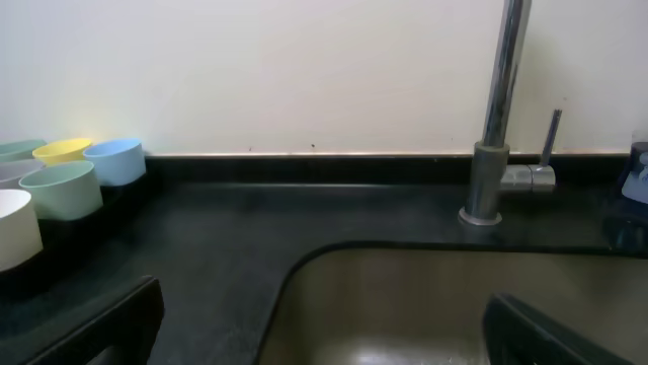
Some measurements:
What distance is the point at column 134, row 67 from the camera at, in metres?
It's 0.491 metres away.
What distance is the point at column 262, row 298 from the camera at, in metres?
It's 0.314 metres away.
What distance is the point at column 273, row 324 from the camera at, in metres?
It's 0.286 metres away.
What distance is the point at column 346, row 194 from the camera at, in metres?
It's 0.486 metres away.
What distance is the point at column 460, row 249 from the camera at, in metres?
It's 0.366 metres away.
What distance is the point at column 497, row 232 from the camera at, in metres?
It's 0.384 metres away.
